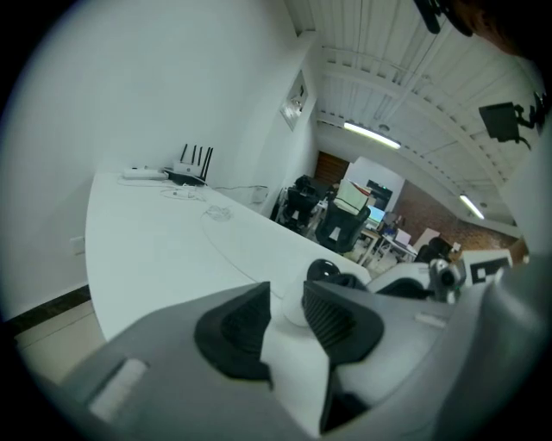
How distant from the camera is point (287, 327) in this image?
0.558 ft

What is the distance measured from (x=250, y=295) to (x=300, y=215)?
2.085 meters

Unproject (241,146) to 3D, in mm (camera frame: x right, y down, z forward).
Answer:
(-391, -696, 1131)

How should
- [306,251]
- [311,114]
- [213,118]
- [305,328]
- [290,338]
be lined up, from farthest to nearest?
[311,114]
[213,118]
[306,251]
[305,328]
[290,338]

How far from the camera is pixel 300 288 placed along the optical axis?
205 mm

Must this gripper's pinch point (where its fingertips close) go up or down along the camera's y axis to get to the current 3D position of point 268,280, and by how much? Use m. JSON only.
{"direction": "down", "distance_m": 0.078}

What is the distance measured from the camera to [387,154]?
2.590m

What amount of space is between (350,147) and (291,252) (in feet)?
12.367

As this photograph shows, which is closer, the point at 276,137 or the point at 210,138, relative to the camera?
the point at 210,138

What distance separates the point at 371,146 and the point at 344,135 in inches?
29.92

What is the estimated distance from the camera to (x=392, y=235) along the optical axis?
2.137m

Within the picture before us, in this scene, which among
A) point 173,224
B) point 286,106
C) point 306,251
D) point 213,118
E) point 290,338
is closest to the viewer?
point 290,338

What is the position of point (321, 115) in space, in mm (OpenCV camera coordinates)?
(983, -2559, 2653)

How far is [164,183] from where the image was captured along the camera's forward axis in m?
0.484

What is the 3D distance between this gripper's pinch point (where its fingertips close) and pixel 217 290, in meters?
0.156

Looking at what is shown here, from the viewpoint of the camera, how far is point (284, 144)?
1454mm

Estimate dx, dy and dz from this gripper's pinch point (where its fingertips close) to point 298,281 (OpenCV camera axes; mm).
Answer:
(23, 58, 106)

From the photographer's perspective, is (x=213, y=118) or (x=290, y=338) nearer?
(x=290, y=338)

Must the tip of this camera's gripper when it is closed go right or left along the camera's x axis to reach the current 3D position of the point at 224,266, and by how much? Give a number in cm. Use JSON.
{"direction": "left", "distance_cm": 12.5}

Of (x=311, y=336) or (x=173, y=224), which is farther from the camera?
(x=173, y=224)

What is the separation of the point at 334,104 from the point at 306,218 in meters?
2.541

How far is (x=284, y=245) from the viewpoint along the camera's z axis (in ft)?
1.430

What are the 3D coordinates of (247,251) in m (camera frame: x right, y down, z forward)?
(-0.087, 0.087, 0.325)

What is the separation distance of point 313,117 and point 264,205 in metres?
2.459

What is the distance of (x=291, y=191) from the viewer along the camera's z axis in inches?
75.36

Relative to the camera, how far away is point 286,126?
1.282 m

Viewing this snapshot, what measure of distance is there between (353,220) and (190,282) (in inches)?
60.31
